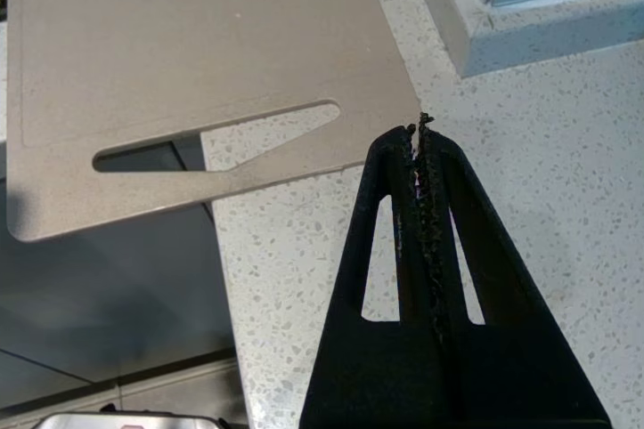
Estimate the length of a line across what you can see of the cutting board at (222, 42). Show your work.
Physical size: about 26.1 cm
Opposite edges: (9, 42), (395, 42)
Apparent size = 395 - 9 = 386 px
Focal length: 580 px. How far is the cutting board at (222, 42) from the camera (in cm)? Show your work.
Depth = focal length * physical size / apparent size = 580 * 26.1 / 386 = 39.2 cm
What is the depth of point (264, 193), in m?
0.34
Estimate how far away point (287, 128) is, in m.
0.36
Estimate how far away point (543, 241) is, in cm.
32.5
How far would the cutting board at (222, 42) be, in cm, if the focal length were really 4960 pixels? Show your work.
Depth = focal length * physical size / apparent size = 4960 * 26.1 / 386 = 335.4 cm
